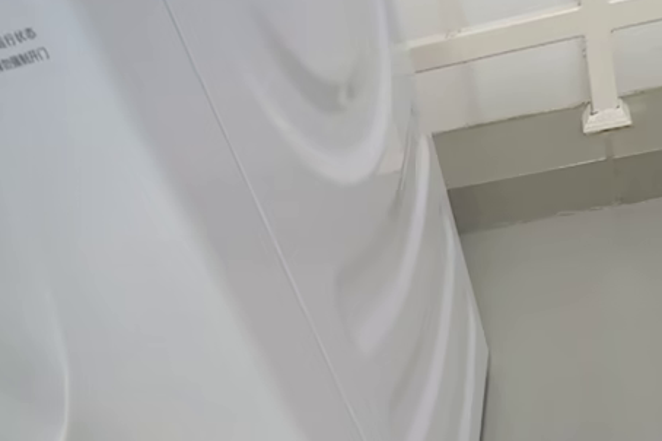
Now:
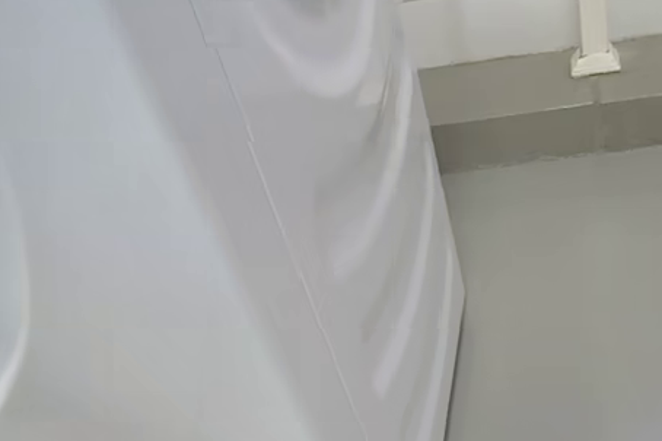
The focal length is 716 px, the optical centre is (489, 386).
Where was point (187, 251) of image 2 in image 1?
[217, 348]
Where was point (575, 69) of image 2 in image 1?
[587, 125]
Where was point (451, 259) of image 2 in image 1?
[474, 320]
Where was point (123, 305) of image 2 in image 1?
[157, 400]
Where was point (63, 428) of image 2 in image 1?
out of view
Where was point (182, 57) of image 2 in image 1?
[208, 168]
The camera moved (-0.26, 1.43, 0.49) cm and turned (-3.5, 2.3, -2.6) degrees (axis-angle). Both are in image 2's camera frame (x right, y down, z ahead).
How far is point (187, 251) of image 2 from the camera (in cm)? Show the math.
Same point in image 1: (217, 348)
Lens distortion: small
With the camera's turn undone = (217, 348) rotated by (3.5, -2.3, 2.6) degrees = (185, 290)
Shift in y = 290 - 251 = 39 px
Pixels from centre = 290 - 386 = -96 px
Depth = (focal length * move down - pixels from centre * move ahead) / shift = (716 * 1.43 - (-96) * 0.49) / 39 = (1023.88 - (-47.04)) / 39 = 1070.92 / 39 = 27.5 cm
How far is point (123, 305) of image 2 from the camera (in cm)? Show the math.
Same point in image 1: (157, 400)
Lens distortion: small
With the camera's turn undone = (157, 400) rotated by (3.5, -2.3, 2.6) degrees = (122, 340)
Shift in y = 340 - 305 = 35 px
Pixels from centre = 340 - 386 = -46 px
Depth = (focal length * move down - pixels from centre * move ahead) / shift = (716 * 1.43 - (-46) * 0.49) / 35 = (1023.88 - (-22.54)) / 35 = 1046.42 / 35 = 29.9 cm
